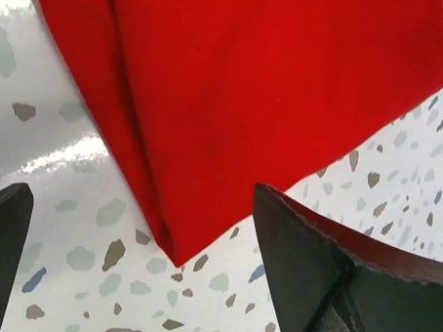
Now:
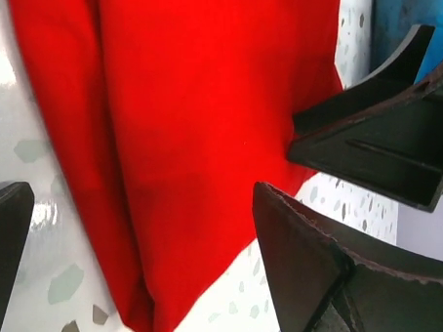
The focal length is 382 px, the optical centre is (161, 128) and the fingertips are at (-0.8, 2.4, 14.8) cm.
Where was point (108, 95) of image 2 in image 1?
[128, 66]
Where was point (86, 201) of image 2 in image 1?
[120, 151]
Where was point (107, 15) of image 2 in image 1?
out of view
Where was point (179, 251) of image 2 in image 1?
[199, 196]
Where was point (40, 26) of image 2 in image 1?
[63, 15]
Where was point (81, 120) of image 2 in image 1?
[108, 87]
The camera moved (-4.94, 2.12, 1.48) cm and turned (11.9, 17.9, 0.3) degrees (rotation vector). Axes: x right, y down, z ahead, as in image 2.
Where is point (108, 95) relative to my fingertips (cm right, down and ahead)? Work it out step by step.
In image 1: (128, 66)
Lens distortion: small
Corrected for the turn = (128, 66) rotated by (-11.9, -17.9, -0.3) degrees = (1, 145)
Parallax in x = 1 − 108 = -107 px
Pixels from centre = 1 − 161 = -160 px
Depth = (focal length × move right − pixels from centre × move ahead) / parallax = (382 × (-4.94) − (-160) × 1.48) / (-107) = (-1887.08 − (-236.8)) / (-107) = -1650.28 / (-107) = 15.4 cm
Right of the camera = (x − centre x) × depth / focal length = (108 − 161) × 15.4 / 382 = -2.1 cm
Down from the camera = (y − centre y) × depth / focal length = (95 − 128) × 15.4 / 382 = -1.3 cm
From the fingertips = (right, down, depth) − fingertips = (-2.1, -1.3, 15.4) − (-0.8, 2.4, 14.8) = (-1.3, -3.7, 0.6) cm
Between the fingers? no
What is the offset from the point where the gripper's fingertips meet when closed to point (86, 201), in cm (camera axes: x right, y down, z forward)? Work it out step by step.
In image 1: (120, 151)
Lens distortion: small
Corrected for the turn = (120, 151) rotated by (-11.9, -17.9, -0.3) degrees = (-14, 240)
Parallax in x = -14 − 86 = -100 px
Pixels from centre = -14 − 161 = -175 px
Depth = (focal length × move right − pixels from centre × move ahead) / parallax = (382 × (-4.94) − (-175) × 1.48) / (-100) = (-1887.08 − (-259)) / (-100) = -1628.08 / (-100) = 16.3 cm
Right of the camera = (x − centre x) × depth / focal length = (86 − 161) × 16.3 / 382 = -3.2 cm
Down from the camera = (y − centre y) × depth / focal length = (201 − 128) × 16.3 / 382 = 3.1 cm
From the fingertips = (right, down, depth) − fingertips = (-3.2, 3.1, 16.3) − (-0.8, 2.4, 14.8) = (-2.4, 0.7, 1.5) cm
Between the fingers? maybe
